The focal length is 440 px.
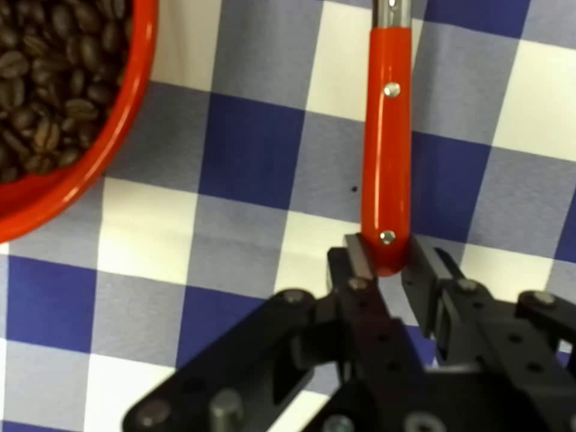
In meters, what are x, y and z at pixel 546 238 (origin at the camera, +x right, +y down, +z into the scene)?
(0.114, 0.010, 0.190)

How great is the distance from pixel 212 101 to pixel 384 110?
0.077 metres

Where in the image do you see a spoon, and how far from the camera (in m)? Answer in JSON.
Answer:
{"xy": [386, 150], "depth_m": 0.143}

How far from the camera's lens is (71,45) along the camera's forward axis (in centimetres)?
15.1

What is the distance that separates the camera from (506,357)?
0.092m

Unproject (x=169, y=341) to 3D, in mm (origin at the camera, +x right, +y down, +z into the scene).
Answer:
(-55, 59, 209)

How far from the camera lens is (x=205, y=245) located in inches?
7.77

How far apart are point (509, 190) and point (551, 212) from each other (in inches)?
0.85

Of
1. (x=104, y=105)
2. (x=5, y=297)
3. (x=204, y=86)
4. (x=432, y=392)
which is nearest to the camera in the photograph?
(x=432, y=392)

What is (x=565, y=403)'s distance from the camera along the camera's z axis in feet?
0.255

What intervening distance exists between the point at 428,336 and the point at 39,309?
174 mm

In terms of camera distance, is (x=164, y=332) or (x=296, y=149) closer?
(x=296, y=149)

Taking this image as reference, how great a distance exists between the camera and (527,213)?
188 mm

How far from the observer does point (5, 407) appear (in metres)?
0.220

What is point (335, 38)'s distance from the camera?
17.5cm

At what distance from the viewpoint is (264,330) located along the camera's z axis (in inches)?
4.23

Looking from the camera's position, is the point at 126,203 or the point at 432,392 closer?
the point at 432,392

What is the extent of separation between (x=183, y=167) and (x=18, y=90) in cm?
6.4
